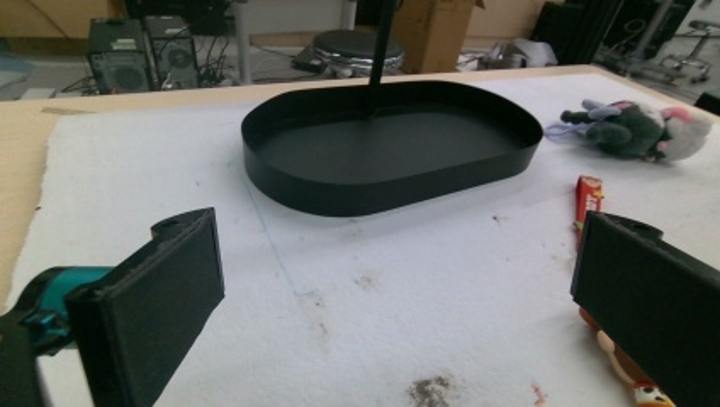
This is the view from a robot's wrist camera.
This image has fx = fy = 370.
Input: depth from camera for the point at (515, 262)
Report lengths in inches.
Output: 9.9
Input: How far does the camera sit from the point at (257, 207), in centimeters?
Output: 26.1
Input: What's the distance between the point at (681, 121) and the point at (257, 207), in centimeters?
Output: 43.3
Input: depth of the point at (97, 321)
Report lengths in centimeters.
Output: 5.3
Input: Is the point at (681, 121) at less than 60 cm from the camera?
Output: Yep.
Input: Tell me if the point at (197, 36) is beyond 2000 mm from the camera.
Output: Yep.
